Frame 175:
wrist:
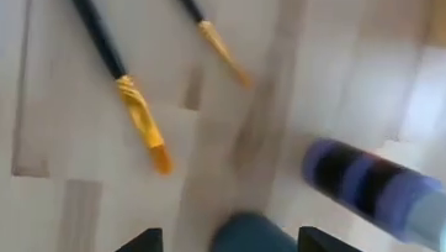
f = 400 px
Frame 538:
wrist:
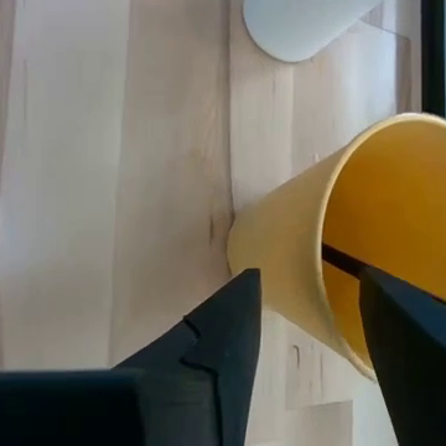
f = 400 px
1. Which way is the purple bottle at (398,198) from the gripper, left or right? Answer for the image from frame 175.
right
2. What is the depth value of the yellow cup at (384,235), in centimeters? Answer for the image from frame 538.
17
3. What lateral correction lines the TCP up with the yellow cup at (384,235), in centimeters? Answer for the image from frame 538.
right by 3
